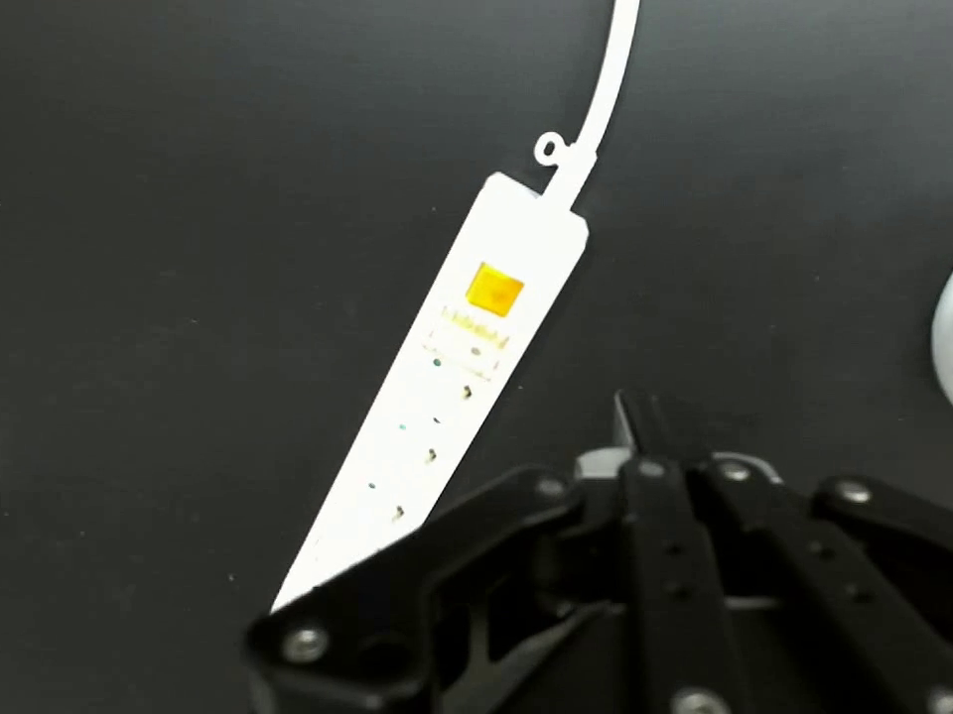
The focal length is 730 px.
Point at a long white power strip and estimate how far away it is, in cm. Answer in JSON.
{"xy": [514, 254], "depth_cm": 30.9}
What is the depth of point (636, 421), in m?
0.152
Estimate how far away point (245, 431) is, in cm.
40.7
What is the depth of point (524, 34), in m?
0.307
